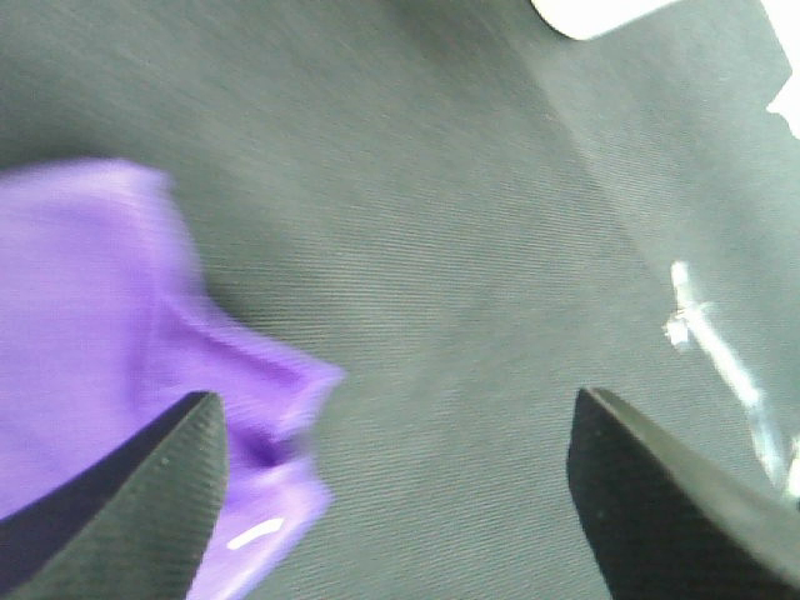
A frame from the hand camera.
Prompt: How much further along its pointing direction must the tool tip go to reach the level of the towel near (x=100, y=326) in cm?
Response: 11.0 cm

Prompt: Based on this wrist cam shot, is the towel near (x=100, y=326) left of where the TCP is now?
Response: Yes

